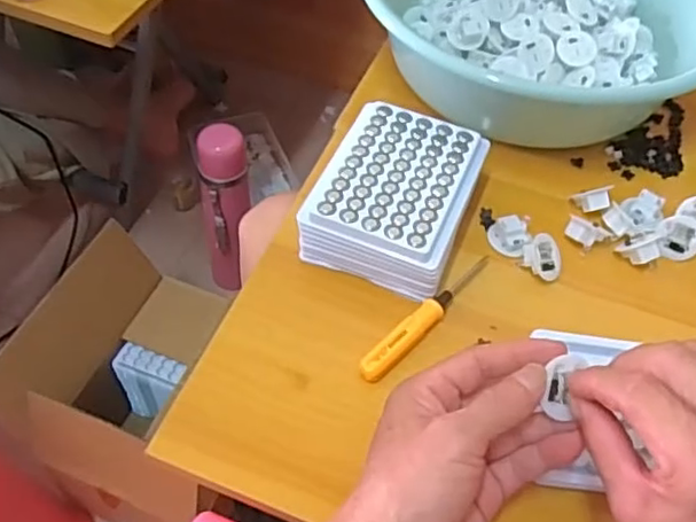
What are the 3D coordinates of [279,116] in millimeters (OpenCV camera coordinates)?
(-119, -250, 1212)

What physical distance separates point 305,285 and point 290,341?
4.4 cm

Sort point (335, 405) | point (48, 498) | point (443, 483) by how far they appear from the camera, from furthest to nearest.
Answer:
point (48, 498) > point (335, 405) > point (443, 483)

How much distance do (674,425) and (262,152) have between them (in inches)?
37.90

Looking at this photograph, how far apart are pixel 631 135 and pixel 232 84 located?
0.773 meters

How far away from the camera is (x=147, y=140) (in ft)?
3.477

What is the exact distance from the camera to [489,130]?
2.001 feet

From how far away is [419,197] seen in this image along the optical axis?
1.516ft

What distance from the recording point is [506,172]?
547 millimetres

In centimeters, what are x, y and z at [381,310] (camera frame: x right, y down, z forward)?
(2.2, 3.3, 46.3)

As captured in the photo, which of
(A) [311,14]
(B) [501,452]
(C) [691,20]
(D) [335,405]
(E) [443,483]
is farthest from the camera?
(A) [311,14]

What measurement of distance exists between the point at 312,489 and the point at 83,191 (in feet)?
2.525

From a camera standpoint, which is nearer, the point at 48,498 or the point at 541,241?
the point at 541,241

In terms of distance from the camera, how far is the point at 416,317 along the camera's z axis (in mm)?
452

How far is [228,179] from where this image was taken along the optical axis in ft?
2.821

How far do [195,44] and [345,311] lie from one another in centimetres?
82.9

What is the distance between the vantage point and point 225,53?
3.827 feet

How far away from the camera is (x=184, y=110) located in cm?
115.1

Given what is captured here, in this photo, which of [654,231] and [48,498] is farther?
[48,498]

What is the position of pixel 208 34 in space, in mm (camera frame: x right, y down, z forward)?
(-229, -370, 1147)

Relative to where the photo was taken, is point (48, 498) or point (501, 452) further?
point (48, 498)

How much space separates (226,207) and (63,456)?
13.66 inches

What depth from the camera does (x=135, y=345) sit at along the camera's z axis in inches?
32.29
